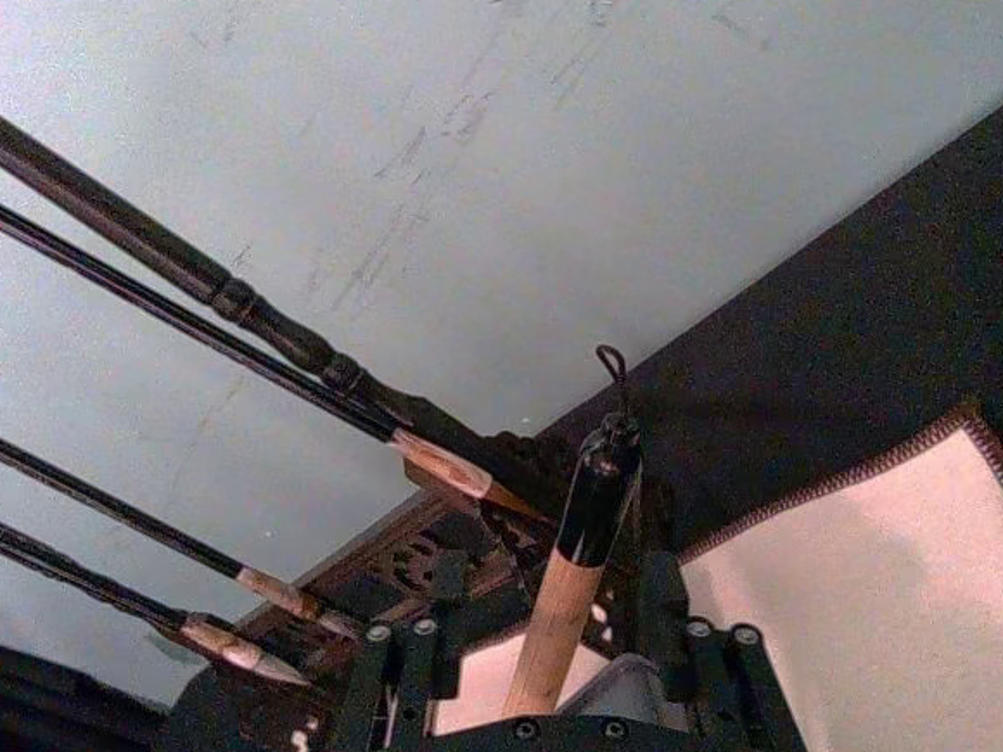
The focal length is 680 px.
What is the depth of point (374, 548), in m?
0.297
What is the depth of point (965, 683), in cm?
17.7
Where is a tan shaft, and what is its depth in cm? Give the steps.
Position in the image: (569, 585)
Endpoints: (527, 632), (574, 647)
Span in the image = sqrt((574 - 527)^2 + (647 - 632)^2) = 49 px
Actual span ≈ 1.2 cm
Depth = focal length * actual span / span in the image = 680 * 1.2 / 49 = 16.7 cm
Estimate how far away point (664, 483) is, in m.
0.317
